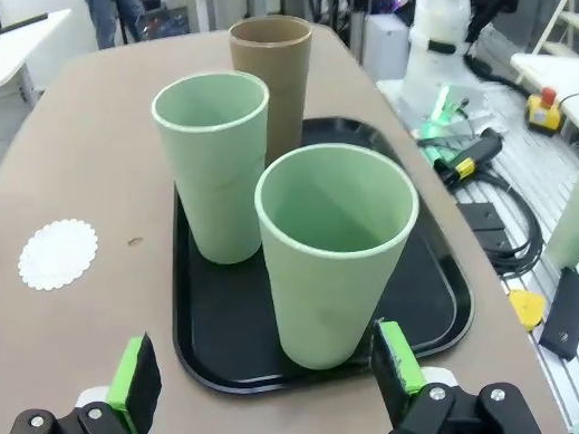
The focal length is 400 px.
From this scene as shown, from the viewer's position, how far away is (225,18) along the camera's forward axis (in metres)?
2.57

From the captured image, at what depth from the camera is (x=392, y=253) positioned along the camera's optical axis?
197mm

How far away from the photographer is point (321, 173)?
9.87 inches

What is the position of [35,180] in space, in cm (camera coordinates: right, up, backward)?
(-34.3, 4.8, -47.1)

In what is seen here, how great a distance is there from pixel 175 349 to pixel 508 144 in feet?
2.50

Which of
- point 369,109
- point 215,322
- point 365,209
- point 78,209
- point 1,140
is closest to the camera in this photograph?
point 365,209

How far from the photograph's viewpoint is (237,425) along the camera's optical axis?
27.6 cm

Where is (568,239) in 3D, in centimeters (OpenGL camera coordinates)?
(41.9, -3.6, -50.7)

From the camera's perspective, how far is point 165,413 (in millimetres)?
279

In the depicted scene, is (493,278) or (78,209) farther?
(78,209)

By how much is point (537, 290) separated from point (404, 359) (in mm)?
524

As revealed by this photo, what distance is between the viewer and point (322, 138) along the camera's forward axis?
1.682 ft

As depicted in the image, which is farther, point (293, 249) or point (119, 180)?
point (119, 180)

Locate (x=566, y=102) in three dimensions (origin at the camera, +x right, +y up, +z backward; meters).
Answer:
(0.663, 0.266, -0.778)

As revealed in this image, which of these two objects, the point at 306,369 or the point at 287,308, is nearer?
the point at 287,308

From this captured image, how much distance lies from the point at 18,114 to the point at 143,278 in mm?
2502

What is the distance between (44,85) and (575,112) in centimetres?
295.6

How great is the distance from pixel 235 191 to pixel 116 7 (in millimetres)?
2185

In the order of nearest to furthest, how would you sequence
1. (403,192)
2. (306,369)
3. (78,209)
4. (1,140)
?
1. (403,192)
2. (306,369)
3. (78,209)
4. (1,140)

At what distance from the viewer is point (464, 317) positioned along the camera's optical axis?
1.068ft

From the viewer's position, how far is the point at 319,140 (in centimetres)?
51.3

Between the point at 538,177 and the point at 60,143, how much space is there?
845 mm

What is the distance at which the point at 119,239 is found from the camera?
1.317 feet
